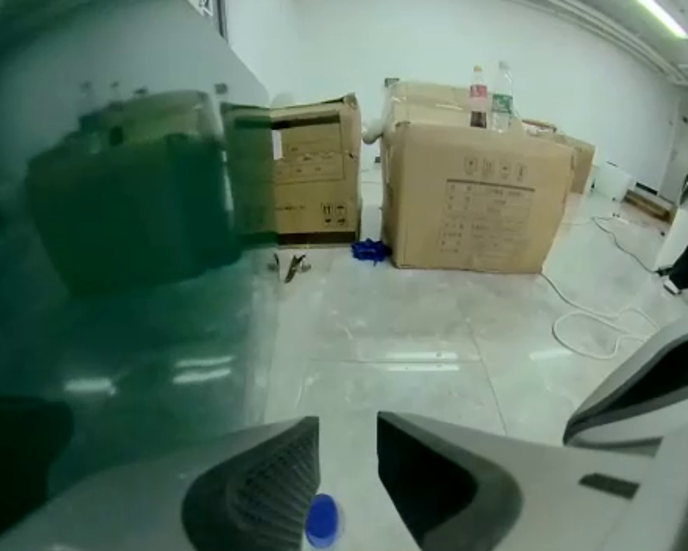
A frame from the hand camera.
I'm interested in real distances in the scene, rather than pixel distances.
Going straight from the spot at pixel 316,378 to the spot at pixel 455,407 covers 29.0 centimetres.
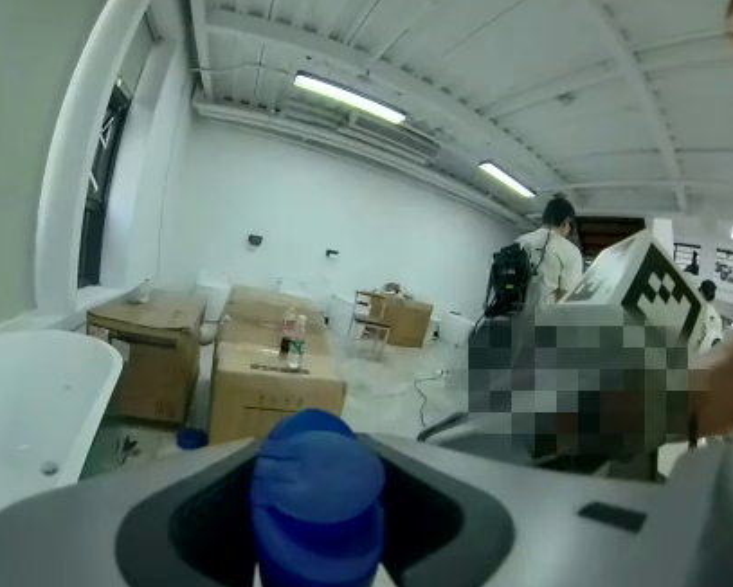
Going straight from the spot at pixel 226,416 to the spot at pixel 90,99 covers 166.5 centimetres.
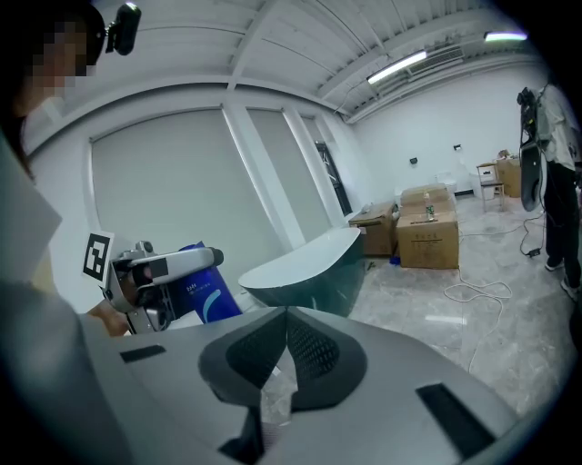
Going straight from the spot at pixel 405,172 to the spot at pixel 366,143 covers 120.6 centimetres.
